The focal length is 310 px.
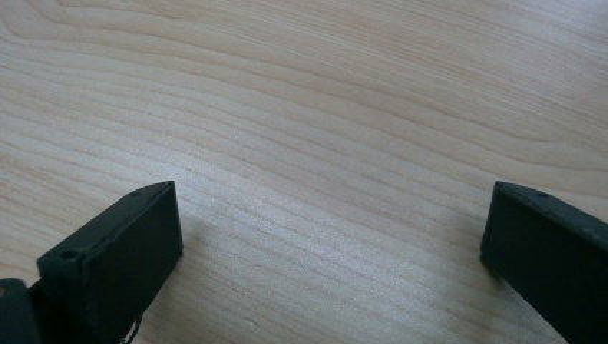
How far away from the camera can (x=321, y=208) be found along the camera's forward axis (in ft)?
0.340

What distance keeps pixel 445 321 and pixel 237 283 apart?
0.202 feet

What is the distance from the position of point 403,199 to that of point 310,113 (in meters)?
0.047

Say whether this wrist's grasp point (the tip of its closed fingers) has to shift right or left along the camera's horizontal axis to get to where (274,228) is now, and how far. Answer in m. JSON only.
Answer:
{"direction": "left", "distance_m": 0.018}

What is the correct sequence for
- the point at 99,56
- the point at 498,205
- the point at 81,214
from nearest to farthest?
the point at 498,205 < the point at 81,214 < the point at 99,56

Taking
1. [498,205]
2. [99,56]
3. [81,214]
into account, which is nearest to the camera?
[498,205]

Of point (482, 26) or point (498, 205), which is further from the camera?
point (482, 26)

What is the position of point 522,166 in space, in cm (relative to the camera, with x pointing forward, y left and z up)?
(11.0, -7.8, 0.2)

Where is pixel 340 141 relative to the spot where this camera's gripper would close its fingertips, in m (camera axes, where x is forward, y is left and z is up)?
(0.002, -0.005, 0.018)

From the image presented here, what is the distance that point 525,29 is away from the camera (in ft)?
0.460

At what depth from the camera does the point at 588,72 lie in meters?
0.128

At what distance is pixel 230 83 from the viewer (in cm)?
12.7

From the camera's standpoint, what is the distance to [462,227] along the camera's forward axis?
10.1 centimetres

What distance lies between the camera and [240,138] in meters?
0.115

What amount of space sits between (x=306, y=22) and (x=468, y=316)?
5.17 inches

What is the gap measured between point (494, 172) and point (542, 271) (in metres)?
0.049

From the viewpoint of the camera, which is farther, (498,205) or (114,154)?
(114,154)

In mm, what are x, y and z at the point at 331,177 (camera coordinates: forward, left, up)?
(108, -10, -2)

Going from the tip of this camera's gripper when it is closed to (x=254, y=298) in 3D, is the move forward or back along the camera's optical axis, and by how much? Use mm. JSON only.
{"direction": "back", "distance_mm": 20}

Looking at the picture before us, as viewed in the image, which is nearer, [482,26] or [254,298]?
[254,298]

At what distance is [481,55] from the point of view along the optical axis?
13.3 centimetres

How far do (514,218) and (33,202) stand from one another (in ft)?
0.475

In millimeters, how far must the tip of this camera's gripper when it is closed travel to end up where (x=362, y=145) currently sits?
20

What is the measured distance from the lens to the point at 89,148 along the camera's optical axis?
114mm

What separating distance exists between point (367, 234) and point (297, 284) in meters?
0.027

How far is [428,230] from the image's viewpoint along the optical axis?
0.330 feet

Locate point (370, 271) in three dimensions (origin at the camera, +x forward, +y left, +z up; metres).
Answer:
(0.095, -0.021, -0.031)
